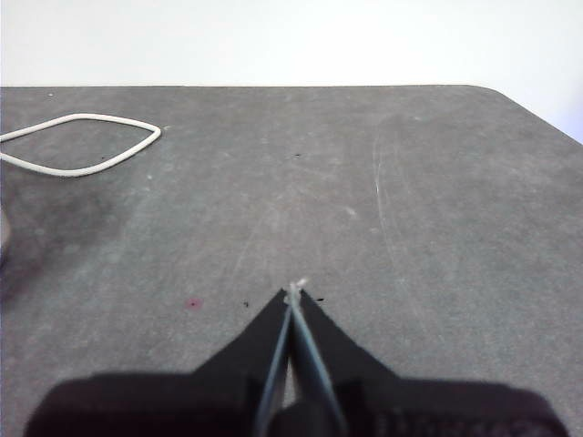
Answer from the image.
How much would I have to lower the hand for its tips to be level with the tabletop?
~11.6cm
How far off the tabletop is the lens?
~21.2cm
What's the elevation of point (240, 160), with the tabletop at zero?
~0.0cm
